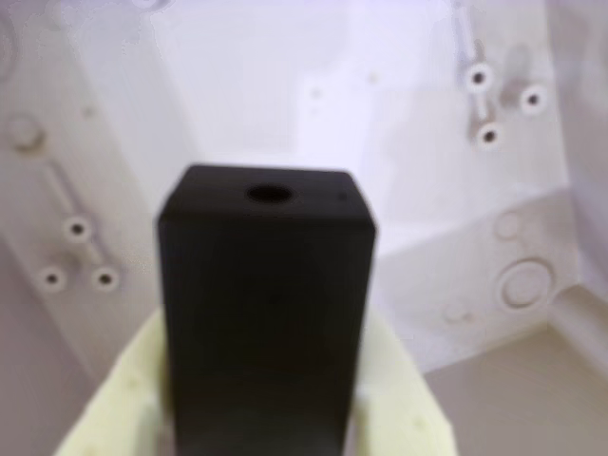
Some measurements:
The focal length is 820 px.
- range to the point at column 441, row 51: 129mm
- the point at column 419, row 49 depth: 129mm
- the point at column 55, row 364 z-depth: 141mm
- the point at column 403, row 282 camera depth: 153mm
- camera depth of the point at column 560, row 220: 138mm
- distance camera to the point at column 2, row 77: 129mm
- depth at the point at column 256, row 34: 127mm
